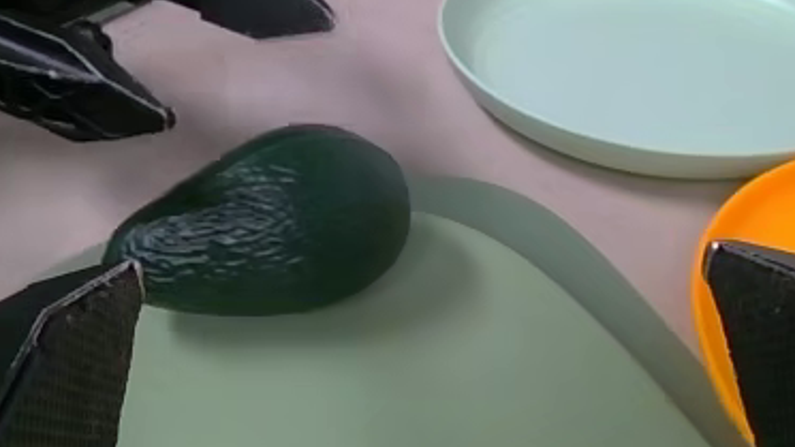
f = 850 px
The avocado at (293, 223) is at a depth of 23.5 centimetres.
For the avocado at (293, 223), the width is 5.0 centimetres.
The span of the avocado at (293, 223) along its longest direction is 8.2 centimetres.
